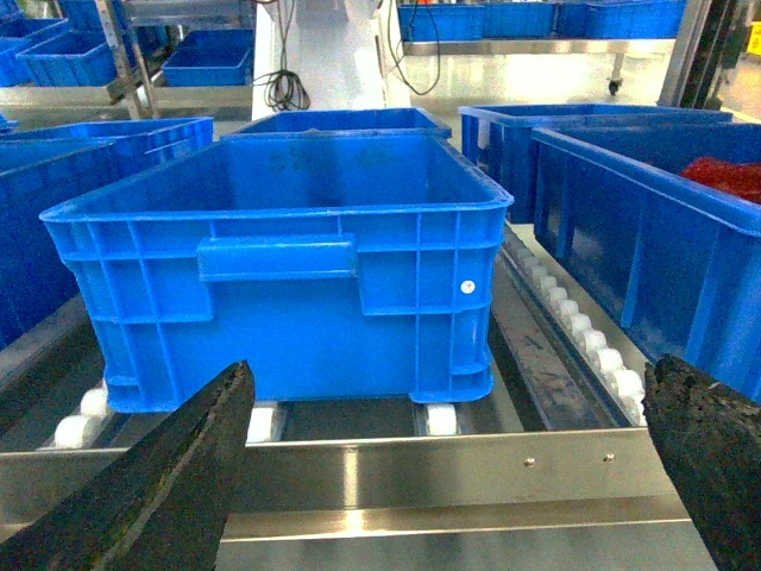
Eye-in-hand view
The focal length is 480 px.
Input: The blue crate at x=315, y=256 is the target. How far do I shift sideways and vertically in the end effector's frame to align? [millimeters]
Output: Left by 59 mm; down by 61 mm
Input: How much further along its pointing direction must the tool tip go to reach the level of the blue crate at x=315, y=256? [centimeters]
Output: About 20.2 cm
